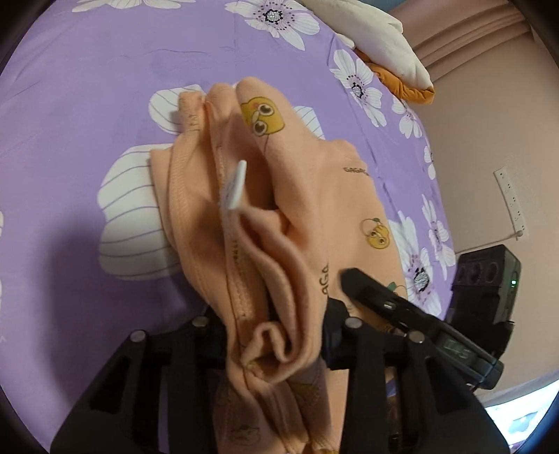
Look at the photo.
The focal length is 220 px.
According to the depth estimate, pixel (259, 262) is 3.0 inches from the camera.
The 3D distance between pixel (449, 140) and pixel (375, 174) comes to 50.1 inches.
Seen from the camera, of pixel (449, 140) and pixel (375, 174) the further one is pixel (449, 140).
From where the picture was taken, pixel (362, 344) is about 2.5 inches away.
